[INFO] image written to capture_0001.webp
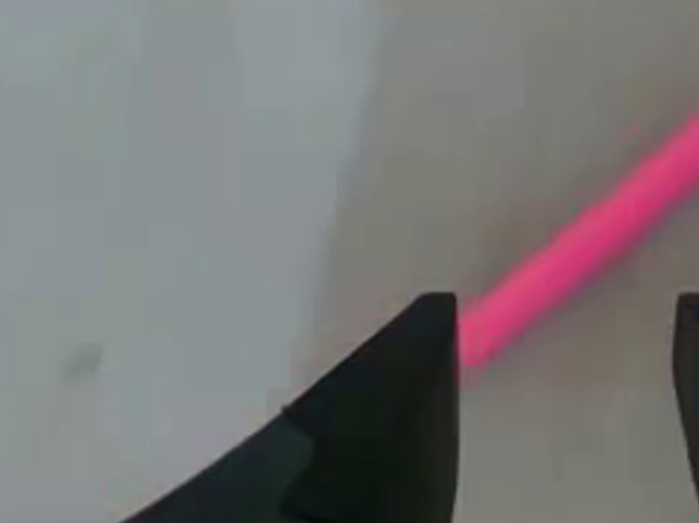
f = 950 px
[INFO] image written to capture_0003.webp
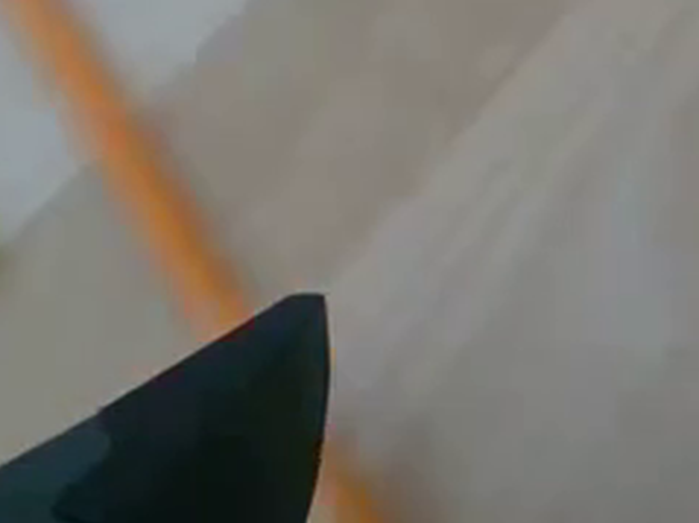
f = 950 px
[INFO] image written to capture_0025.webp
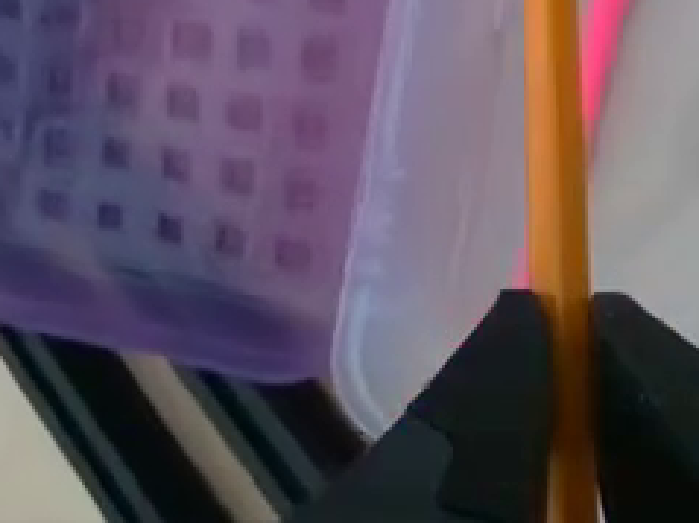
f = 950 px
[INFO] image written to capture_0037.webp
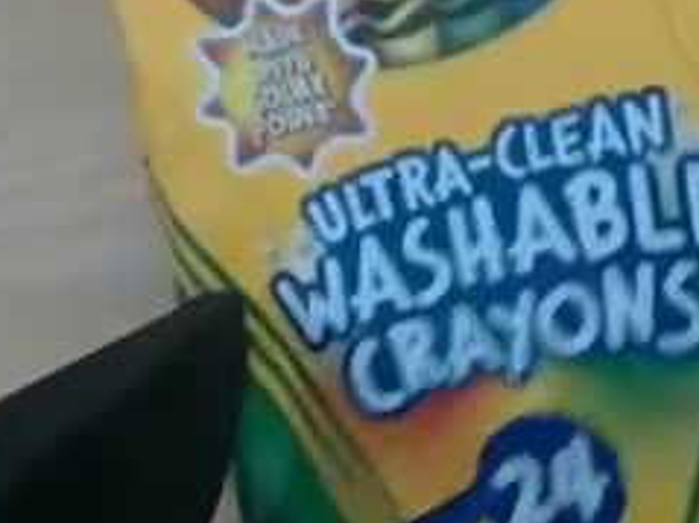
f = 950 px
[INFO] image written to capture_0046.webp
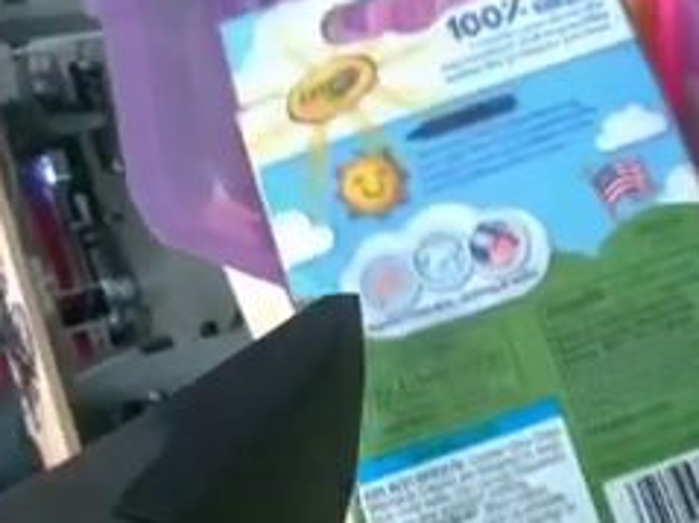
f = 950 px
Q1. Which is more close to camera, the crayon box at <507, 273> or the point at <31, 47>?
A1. The crayon box at <507, 273>.

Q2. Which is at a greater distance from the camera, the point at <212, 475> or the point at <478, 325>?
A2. The point at <478, 325>.

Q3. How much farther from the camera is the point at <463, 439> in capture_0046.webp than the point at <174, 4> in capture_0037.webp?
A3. 3.3cm.

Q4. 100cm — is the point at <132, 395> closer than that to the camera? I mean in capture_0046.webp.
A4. No.

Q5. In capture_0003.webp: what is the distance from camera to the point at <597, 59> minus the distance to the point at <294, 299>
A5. ~3.9cm.

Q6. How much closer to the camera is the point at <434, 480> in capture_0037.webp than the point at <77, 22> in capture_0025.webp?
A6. 14.6cm.

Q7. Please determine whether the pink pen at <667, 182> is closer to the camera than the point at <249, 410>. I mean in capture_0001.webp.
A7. Yes.

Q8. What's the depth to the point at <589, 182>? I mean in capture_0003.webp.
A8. ~14.1cm.

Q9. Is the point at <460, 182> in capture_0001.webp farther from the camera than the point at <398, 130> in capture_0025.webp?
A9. No.

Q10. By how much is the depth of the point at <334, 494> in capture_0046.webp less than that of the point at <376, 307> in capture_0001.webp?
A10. 5.7cm.

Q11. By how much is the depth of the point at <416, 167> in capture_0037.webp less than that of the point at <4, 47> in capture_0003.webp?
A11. 7.2cm.

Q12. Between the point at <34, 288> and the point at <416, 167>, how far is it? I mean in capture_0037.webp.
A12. ~6.5cm.

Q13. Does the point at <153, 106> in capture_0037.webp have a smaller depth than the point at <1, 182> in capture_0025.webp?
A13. Yes.

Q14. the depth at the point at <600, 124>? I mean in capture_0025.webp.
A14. ~20.0cm.

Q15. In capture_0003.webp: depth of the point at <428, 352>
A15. ~13.9cm.

